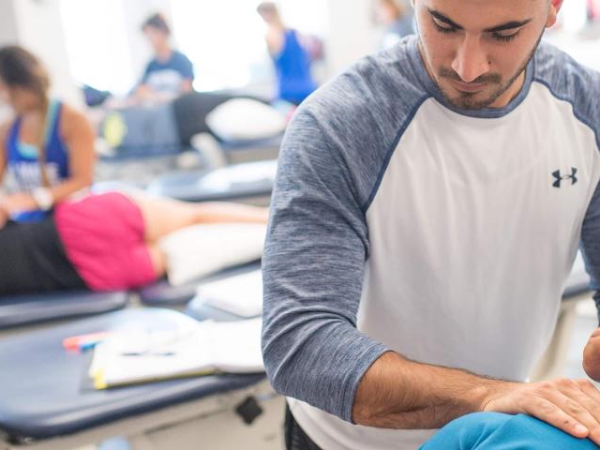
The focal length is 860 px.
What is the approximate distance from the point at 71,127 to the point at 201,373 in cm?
193

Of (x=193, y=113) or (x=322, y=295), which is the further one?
(x=193, y=113)

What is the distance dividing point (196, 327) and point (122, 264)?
92 centimetres

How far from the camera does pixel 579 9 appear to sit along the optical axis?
5.72 metres

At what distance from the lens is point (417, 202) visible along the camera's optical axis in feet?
3.26

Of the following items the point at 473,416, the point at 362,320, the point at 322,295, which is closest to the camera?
the point at 473,416

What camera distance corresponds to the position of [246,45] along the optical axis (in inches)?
309

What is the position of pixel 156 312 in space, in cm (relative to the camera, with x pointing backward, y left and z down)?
(-195, 32, 20)

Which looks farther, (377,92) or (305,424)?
(305,424)

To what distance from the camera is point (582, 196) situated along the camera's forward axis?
42.3 inches

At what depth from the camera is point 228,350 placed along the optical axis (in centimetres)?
159

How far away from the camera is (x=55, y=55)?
676 centimetres

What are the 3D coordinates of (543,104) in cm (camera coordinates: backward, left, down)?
(-105, -30, -15)

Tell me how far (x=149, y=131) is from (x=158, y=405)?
12.3 feet

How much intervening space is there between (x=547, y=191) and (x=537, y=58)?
18 centimetres

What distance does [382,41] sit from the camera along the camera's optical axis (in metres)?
6.78

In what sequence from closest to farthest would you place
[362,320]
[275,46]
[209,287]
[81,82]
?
1. [362,320]
2. [209,287]
3. [275,46]
4. [81,82]

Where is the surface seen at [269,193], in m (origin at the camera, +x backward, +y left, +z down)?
(-3.38, 0.12, -0.12)

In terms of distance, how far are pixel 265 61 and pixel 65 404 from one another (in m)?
6.72

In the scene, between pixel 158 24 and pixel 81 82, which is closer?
pixel 158 24

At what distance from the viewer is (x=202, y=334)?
5.61 feet

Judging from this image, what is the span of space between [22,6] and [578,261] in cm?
578

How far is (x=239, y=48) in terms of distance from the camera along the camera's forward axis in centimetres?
785
